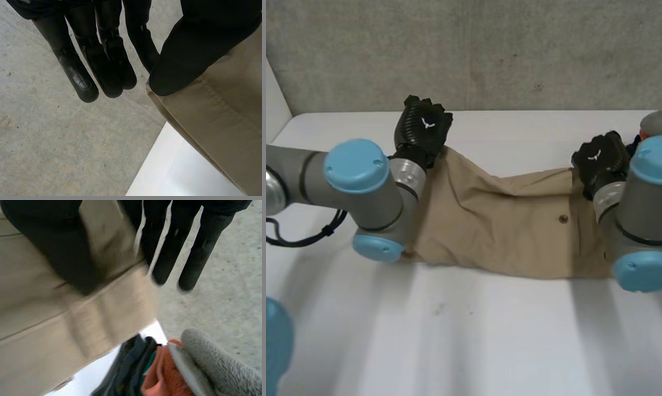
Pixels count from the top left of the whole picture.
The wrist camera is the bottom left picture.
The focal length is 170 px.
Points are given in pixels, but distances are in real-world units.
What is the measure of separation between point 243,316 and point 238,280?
4.67 inches

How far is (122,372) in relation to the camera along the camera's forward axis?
0.24m

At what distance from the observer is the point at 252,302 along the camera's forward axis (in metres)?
0.51

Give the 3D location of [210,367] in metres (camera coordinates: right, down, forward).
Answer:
(0.090, 0.079, 0.188)

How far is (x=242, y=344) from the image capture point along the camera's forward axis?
0.55 metres

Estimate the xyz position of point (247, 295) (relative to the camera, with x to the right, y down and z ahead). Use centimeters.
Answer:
(36.0, -0.9, 50.9)

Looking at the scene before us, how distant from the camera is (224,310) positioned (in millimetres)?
539

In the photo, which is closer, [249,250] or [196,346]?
[196,346]

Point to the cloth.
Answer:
(61, 335)

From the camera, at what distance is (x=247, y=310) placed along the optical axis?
1.699 ft

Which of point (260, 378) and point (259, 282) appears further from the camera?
point (259, 282)

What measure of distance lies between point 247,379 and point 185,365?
6.9 centimetres

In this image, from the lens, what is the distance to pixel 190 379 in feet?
0.57

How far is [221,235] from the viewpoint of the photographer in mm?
492

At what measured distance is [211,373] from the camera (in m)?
0.18

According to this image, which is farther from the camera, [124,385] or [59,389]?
[124,385]

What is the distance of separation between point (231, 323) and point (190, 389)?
0.45 metres

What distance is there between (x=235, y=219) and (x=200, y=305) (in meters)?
0.28
